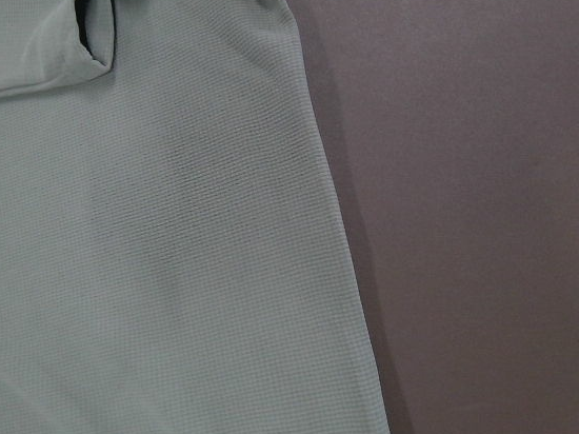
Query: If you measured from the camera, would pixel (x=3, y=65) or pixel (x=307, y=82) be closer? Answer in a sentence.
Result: Measured from the camera, the closer of pixel (x=3, y=65) and pixel (x=307, y=82) is pixel (x=307, y=82).
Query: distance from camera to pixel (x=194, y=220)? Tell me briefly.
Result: Looking through the camera, pixel (x=194, y=220) is about 24.4 cm away.
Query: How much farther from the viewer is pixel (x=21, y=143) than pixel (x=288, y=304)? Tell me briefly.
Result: Depth-wise, pixel (x=21, y=143) exceeds pixel (x=288, y=304) by 4.5 cm.
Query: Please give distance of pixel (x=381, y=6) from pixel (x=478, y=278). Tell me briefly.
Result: The estimated distance from pixel (x=478, y=278) to pixel (x=381, y=6) is 13.7 cm.
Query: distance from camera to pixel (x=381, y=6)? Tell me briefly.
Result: The camera is separated from pixel (x=381, y=6) by 23.9 cm.
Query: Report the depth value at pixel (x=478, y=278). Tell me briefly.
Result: By my estimate, pixel (x=478, y=278) is 21.2 cm from the camera.
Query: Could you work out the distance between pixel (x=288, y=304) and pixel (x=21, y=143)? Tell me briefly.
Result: The straight-line distance between pixel (x=288, y=304) and pixel (x=21, y=143) is 17.8 cm.
